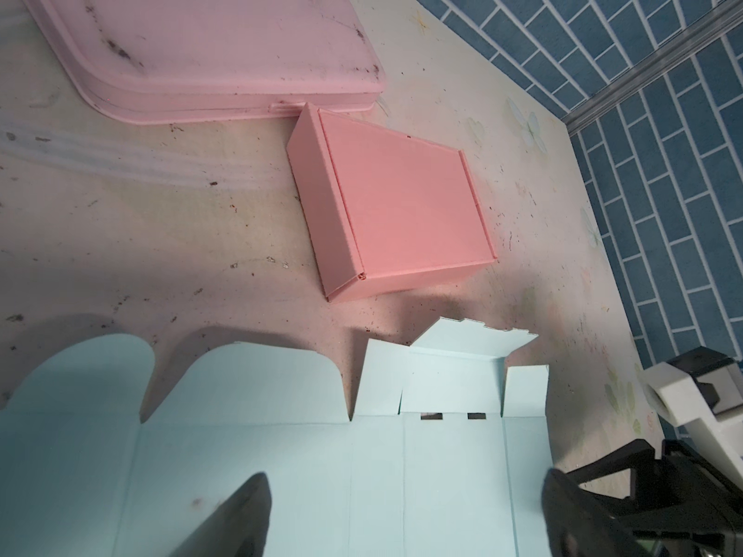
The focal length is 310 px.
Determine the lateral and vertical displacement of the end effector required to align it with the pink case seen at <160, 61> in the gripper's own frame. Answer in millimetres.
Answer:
The sideways and vertical offset from the gripper's axis to the pink case seen at <160, 61> is 115 mm left and 118 mm up.
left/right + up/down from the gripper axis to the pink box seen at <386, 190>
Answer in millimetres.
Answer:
To line the gripper up with the pink box seen at <386, 190> in its own frame, it should move 9 mm left and 57 mm up.
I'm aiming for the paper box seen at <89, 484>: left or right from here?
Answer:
I'm going with left.
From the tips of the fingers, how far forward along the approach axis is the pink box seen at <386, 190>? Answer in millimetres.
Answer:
About 157 mm, forward only.
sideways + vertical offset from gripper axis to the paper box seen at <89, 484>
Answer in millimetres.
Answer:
The sideways and vertical offset from the gripper's axis to the paper box seen at <89, 484> is 122 mm left and 25 mm down.
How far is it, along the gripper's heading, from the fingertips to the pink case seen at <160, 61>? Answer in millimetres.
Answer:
The pink case seen at <160, 61>: 124 mm.
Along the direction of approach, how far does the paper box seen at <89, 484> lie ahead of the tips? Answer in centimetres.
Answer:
The paper box seen at <89, 484> is 2.0 cm ahead.
